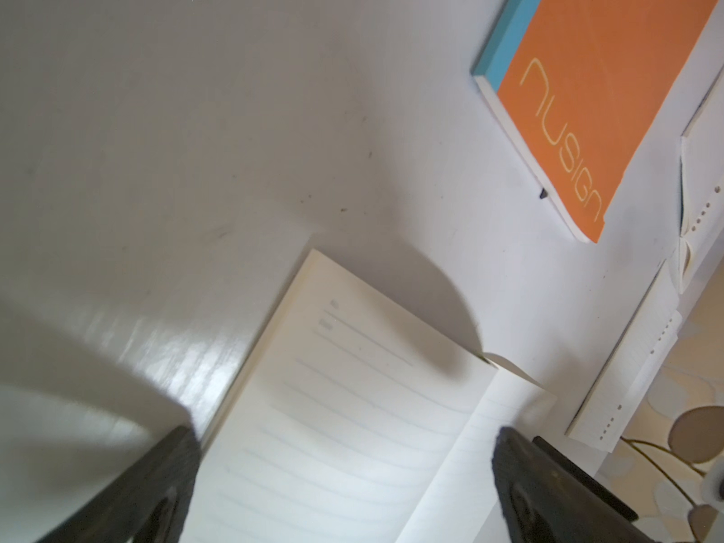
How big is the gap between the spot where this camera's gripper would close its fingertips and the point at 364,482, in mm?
59

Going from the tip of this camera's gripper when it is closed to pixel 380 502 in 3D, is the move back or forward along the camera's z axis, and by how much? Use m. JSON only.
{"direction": "forward", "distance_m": 0.055}

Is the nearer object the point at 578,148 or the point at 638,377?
the point at 578,148

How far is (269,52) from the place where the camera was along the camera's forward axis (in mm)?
73

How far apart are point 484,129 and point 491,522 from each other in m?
0.34

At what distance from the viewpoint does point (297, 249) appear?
0.308 ft

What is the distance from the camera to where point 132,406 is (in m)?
0.08

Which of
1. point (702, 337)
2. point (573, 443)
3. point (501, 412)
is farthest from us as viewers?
point (702, 337)

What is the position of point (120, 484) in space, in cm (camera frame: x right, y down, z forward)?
(-5.6, 4.6, 6.7)

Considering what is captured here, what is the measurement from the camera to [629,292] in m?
0.31

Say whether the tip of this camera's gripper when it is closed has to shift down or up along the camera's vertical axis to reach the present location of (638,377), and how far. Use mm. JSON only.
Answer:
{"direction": "down", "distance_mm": 88}

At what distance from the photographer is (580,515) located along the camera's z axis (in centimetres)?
6.4

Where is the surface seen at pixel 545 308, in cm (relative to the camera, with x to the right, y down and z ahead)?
(12.3, 2.3, 21.1)

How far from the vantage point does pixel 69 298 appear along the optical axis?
0.215 feet

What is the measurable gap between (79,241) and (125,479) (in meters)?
0.05

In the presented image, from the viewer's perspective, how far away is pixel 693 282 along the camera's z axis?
47.0 centimetres

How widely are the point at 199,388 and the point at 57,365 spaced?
3.4 cm

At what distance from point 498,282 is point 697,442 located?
65.7 centimetres

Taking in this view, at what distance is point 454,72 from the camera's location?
0.353 feet

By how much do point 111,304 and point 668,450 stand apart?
0.81 metres

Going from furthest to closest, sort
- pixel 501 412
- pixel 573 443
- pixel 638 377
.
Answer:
pixel 638 377, pixel 573 443, pixel 501 412

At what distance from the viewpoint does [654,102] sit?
19.5 centimetres

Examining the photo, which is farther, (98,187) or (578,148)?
(578,148)

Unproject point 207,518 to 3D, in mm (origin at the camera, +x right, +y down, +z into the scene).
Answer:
(-56, 84, 107)

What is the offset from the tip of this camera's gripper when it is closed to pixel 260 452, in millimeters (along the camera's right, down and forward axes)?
(-32, 12, 14)

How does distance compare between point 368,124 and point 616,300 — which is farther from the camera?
point 616,300

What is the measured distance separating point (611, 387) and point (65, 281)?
49.9 cm
